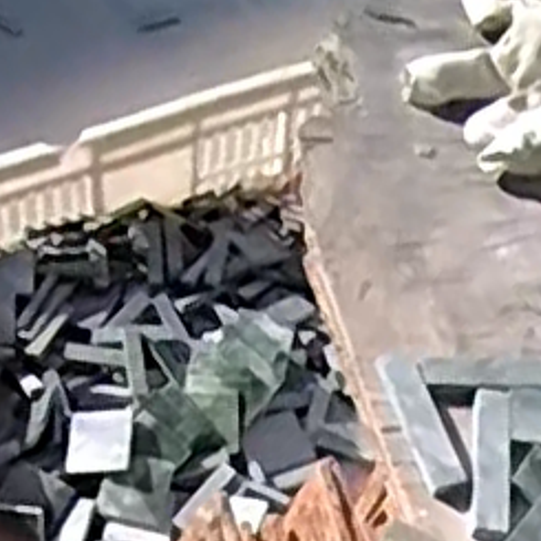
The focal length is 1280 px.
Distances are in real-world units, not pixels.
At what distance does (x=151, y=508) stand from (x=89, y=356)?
12.3 cm

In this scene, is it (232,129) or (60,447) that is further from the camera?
(232,129)

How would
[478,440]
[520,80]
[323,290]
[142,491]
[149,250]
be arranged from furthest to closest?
1. [149,250]
2. [142,491]
3. [520,80]
4. [323,290]
5. [478,440]

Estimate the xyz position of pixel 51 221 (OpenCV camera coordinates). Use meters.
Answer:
(-0.163, -0.036, 0.949)

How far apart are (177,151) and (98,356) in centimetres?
17.1

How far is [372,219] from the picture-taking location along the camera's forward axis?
0.534 metres

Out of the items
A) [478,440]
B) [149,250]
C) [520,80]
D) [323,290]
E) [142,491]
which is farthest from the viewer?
[149,250]

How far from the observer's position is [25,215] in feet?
3.064

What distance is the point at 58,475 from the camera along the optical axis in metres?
0.873

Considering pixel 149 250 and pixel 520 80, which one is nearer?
pixel 520 80

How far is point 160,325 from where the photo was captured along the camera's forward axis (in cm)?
94.2

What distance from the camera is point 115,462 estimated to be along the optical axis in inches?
34.42

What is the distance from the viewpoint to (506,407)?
0.478 metres

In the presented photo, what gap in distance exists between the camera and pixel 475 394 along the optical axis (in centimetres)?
48.3

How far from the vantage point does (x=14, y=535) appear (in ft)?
2.781

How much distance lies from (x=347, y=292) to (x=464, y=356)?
0.054m

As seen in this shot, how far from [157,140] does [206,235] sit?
0.089m

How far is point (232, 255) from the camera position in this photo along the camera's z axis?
0.998 metres

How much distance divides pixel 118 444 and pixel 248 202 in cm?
25.4

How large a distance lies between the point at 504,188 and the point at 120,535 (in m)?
0.430

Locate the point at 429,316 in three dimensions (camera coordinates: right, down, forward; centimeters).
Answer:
(6.3, 1.9, 51.1)

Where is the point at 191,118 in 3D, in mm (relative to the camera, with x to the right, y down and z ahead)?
(-60, -114, 971)

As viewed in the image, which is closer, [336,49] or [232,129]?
[336,49]
